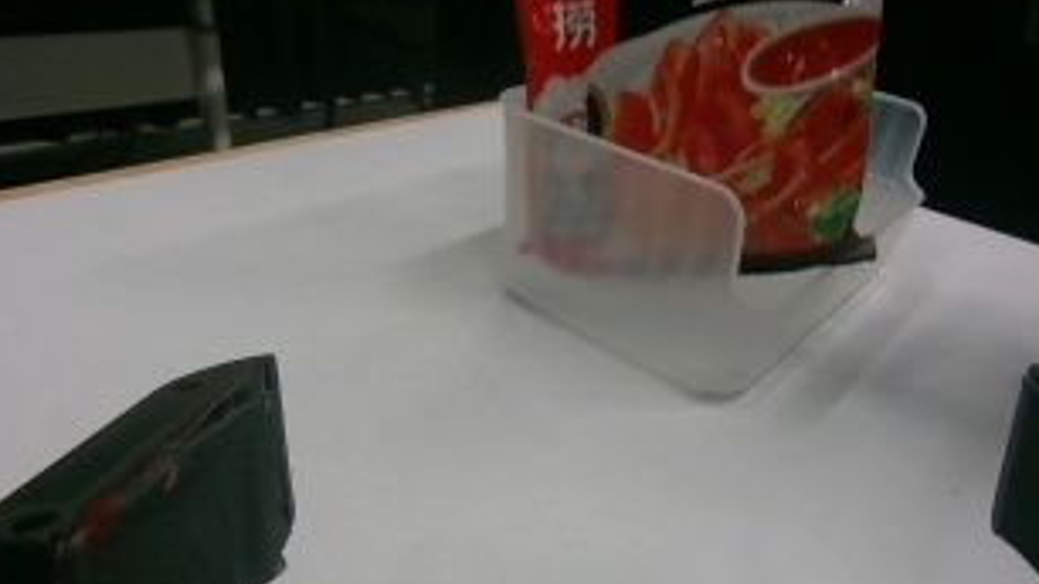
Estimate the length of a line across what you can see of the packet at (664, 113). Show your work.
Physical span: about 13.5 cm
Endpoints: (538, 113), (867, 113)
Apparent span = 867 - 538 = 329 px
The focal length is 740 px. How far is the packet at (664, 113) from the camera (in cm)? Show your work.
Depth = focal length * physical span / apparent span = 740 * 13.5 / 329 = 30.4 cm
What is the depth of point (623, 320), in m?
0.312
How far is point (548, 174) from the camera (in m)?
0.302
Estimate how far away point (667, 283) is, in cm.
28.7
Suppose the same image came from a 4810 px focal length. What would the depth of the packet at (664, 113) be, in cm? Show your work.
Depth = focal length * physical span / apparent span = 4810 * 13.5 / 329 = 197.4 cm
